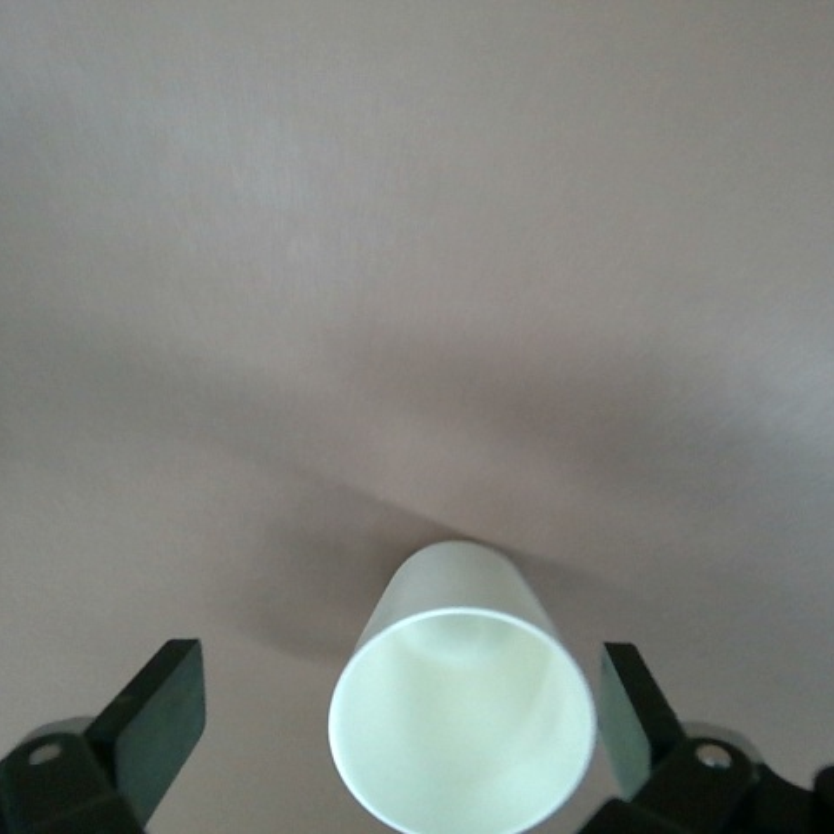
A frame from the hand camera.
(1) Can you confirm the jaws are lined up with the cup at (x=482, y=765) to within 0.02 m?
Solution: No.
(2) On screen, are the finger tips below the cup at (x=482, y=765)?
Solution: No.
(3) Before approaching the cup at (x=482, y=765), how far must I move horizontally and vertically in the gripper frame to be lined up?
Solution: Right: 0.022 m / down: 0.049 m.
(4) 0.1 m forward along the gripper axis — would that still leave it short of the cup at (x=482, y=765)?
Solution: No.
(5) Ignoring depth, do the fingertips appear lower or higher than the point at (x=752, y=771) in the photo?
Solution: Higher.
